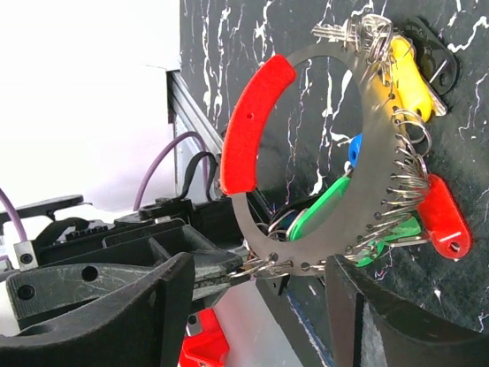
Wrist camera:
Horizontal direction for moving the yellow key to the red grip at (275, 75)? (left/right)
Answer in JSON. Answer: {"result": "left"}
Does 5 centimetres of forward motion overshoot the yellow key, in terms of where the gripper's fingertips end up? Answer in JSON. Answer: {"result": false}
